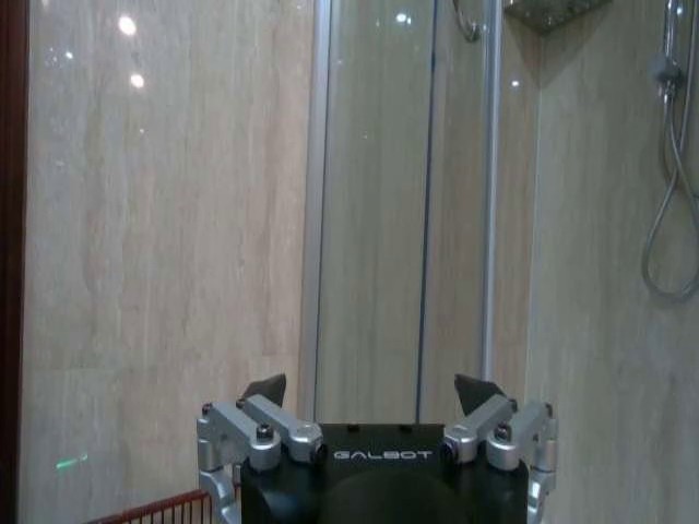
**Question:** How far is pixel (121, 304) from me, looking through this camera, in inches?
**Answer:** 26.5 in

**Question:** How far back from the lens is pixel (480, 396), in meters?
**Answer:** 0.180 m

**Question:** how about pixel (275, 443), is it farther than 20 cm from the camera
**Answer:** nope

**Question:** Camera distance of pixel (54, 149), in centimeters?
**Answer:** 61.8 cm

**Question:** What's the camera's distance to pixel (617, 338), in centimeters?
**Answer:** 100.6 cm

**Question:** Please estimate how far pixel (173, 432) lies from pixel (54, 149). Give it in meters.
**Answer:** 0.445 m

